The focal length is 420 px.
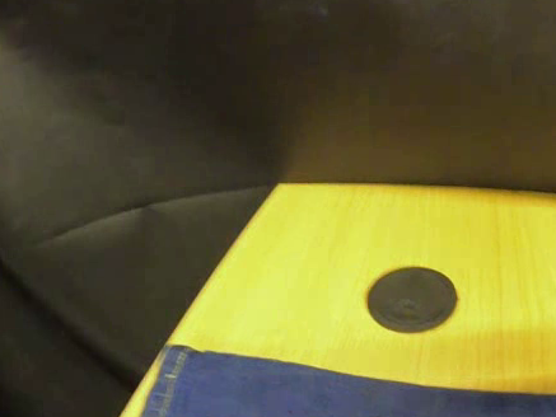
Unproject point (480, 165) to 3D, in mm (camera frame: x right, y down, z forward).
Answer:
(192, -54, 359)

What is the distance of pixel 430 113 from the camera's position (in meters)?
0.344

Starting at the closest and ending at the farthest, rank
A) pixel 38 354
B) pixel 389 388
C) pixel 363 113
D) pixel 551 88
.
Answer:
pixel 389 388
pixel 551 88
pixel 363 113
pixel 38 354

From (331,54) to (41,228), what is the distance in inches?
18.66

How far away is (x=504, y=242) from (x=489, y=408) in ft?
0.559

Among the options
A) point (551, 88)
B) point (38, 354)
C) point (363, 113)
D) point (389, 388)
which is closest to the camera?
point (389, 388)

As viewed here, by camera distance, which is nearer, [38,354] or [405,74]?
[405,74]

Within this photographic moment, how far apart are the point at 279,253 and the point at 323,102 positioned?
0.557 feet

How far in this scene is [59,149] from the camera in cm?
49.2

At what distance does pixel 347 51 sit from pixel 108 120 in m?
0.296

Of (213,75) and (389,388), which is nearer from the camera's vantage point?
(389,388)

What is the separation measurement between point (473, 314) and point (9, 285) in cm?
61.3

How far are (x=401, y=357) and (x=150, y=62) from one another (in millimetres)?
399

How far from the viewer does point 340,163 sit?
42.3cm

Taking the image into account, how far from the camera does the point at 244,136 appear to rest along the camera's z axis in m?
0.443

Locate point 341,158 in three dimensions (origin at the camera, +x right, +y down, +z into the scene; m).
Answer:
(0.065, -0.061, 0.420)

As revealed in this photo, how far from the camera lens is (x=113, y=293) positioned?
0.607 metres

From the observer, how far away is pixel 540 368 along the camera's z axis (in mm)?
183

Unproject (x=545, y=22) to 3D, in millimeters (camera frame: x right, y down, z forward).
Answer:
(191, -178, 234)

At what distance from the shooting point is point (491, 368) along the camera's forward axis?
7.64 inches

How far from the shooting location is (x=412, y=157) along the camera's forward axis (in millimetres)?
386

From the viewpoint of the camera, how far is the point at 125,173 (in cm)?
51.3

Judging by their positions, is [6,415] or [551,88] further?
[6,415]
